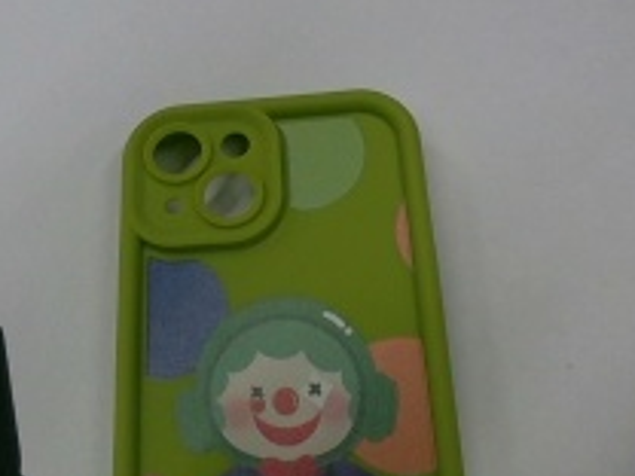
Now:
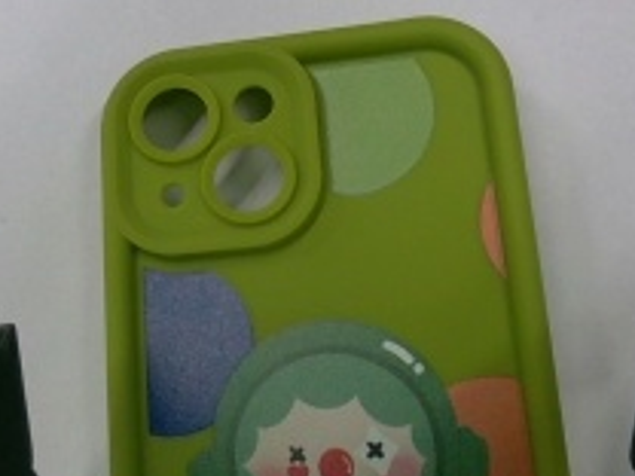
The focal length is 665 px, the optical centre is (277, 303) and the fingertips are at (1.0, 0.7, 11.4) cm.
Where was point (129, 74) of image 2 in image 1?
[145, 121]
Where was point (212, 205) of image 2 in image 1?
[202, 214]
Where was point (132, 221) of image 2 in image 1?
[143, 222]
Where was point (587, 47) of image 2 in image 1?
[479, 118]
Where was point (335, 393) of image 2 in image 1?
[286, 348]
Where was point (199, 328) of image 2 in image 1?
[188, 300]
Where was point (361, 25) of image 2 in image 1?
[315, 94]
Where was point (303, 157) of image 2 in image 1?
[270, 182]
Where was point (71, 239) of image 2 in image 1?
[92, 242]
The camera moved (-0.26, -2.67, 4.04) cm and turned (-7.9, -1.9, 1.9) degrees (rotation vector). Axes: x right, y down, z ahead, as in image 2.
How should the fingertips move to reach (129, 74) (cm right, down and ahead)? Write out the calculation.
Same point in image 1: (145, 121)
Lens distortion: small
With the camera's turn undone = (145, 121) rotated by (7.9, 1.9, -1.9) degrees = (154, 24)
Parallax in y = 24 - 74 = -50 px
Pixels from centre = 24 - 303 = -279 px
Depth = (focal length * move down - pixels from centre * move ahead) / parallax = (665 * (-2.67) - (-279) * 4.04) / (-50) = (-1775.55 - (-1127.16)) / (-50) = -648.39 / (-50) = 13.0 cm
Right of the camera = (x - centre x) * depth / focal length = (129 - 277) * 13.0 / 665 = -2.9 cm
Down from the camera = (y - centre y) * depth / focal length = (74 - 303) * 13.0 / 665 = -4.5 cm
Offset = (right, down, depth) - fingertips = (-2.9, -4.5, 13.0) - (1.0, 0.7, 11.4) = (-3.9, -5.2, 1.6) cm
Between the fingers? no
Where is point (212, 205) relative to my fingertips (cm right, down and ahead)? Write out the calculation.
Same point in image 1: (202, 214)
Lens distortion: small
With the camera's turn undone = (202, 214) rotated by (7.9, 1.9, -1.9) degrees = (218, 121)
Parallax in y = 121 - 205 = -84 px
Pixels from centre = 121 - 303 = -182 px
Depth = (focal length * move down - pixels from centre * move ahead) / parallax = (665 * (-2.67) - (-182) * 4.04) / (-84) = (-1775.55 - (-735.28)) / (-84) = -1040.27 / (-84) = 12.4 cm
Right of the camera = (x - centre x) * depth / focal length = (212 - 277) * 12.4 / 665 = -1.2 cm
Down from the camera = (y - centre y) * depth / focal length = (205 - 303) * 12.4 / 665 = -1.8 cm
Offset = (right, down, depth) - fingertips = (-1.2, -1.8, 12.4) - (1.0, 0.7, 11.4) = (-2.2, -2.5, 1.0) cm
Between the fingers? no
